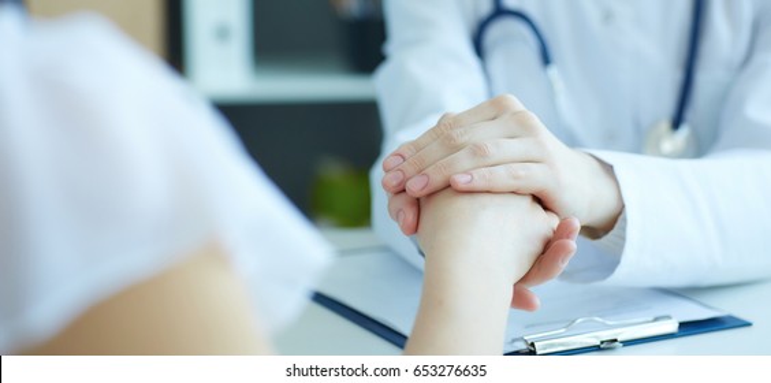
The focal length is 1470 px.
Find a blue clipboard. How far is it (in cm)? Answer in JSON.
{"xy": [578, 350], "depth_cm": 99.8}
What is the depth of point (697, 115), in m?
1.359
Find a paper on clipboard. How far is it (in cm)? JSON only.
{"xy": [557, 311], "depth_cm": 107.7}
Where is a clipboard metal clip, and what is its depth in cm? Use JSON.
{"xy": [599, 335], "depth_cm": 100.8}
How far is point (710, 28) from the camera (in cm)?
136.2
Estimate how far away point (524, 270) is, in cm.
102.1
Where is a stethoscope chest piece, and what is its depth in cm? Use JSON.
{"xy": [670, 141], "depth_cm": 134.1}
